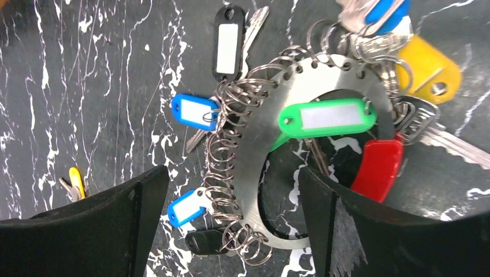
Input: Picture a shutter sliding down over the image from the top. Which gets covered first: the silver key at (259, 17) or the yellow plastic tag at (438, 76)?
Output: The silver key.
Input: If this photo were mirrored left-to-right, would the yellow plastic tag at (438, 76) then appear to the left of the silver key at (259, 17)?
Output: Yes.
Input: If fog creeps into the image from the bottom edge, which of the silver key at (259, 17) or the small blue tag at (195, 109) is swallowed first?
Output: The small blue tag.
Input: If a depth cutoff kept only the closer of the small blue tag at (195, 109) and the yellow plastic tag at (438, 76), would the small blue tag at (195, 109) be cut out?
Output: Yes.
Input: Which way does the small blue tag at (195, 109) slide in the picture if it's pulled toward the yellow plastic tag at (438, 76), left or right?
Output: Right.
